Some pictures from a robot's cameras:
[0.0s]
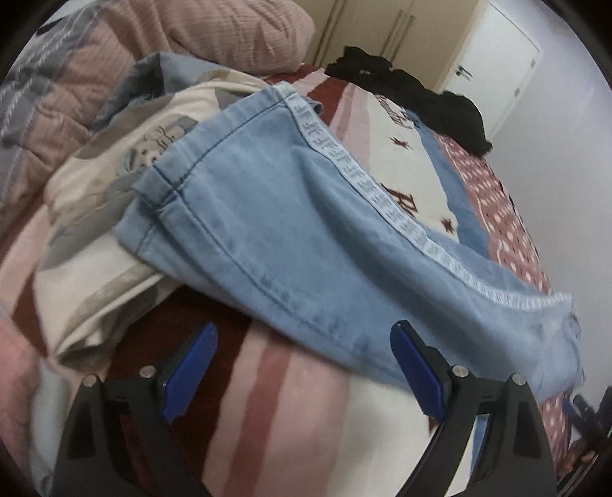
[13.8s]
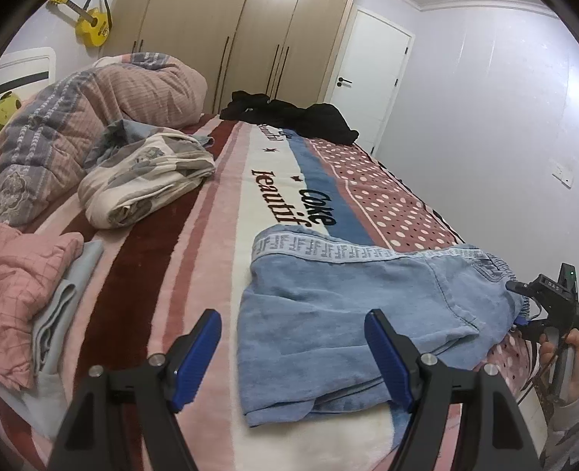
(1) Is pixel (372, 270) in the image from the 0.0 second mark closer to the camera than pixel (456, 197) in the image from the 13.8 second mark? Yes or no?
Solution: yes
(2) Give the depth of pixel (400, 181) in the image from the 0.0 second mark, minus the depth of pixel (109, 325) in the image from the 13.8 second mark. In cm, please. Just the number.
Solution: 13.8
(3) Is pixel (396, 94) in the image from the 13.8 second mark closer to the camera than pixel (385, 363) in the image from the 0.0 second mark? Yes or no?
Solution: no
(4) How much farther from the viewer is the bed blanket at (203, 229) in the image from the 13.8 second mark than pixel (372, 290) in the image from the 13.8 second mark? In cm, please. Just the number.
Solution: 6.7
